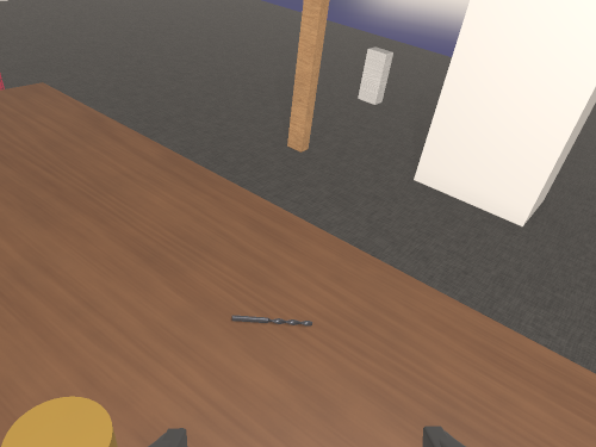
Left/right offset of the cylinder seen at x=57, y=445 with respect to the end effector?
9.3 cm left.
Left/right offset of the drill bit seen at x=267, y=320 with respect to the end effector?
2.7 cm left.
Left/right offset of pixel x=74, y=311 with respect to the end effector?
17.0 cm left.
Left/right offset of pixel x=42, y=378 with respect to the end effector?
16.8 cm left.
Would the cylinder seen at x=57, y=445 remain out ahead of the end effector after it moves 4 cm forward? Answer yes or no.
No.
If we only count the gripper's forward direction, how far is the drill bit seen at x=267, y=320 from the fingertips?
Approximately 21.2 cm.
